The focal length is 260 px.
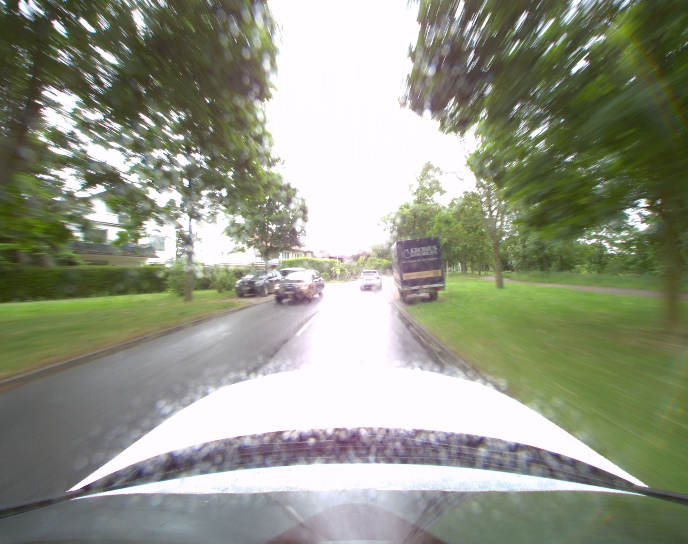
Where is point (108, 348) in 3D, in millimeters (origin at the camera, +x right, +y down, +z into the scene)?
(-4730, 1520, 5074)

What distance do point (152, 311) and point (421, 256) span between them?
10289mm

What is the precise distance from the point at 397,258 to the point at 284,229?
476 inches

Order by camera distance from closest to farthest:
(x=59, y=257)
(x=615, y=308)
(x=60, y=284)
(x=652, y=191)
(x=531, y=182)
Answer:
(x=652, y=191), (x=531, y=182), (x=615, y=308), (x=60, y=284), (x=59, y=257)

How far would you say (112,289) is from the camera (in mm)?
16921

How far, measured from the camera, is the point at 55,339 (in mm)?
5434

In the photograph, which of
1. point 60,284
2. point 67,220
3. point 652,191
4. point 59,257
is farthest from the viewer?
point 59,257

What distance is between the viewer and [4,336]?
18.0 ft

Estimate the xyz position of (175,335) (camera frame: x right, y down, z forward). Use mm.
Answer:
(-4330, 1591, 6432)

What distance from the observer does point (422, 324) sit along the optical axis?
703cm

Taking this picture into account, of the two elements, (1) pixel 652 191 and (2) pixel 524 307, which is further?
(2) pixel 524 307

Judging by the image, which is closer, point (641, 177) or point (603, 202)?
point (641, 177)

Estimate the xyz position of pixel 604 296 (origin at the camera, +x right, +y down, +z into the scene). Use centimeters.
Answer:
(935, 95, 942)

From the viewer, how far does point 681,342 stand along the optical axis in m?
3.93

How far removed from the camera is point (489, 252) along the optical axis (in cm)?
5209

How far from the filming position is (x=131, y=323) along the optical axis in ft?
23.6

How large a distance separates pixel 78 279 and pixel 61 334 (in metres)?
13.8

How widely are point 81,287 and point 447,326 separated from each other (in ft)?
68.3

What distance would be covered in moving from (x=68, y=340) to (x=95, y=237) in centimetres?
599

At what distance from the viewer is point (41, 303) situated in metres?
11.4

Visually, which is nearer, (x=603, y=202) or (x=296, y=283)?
(x=603, y=202)

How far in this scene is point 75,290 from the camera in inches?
606

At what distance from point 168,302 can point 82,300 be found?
16.4 feet
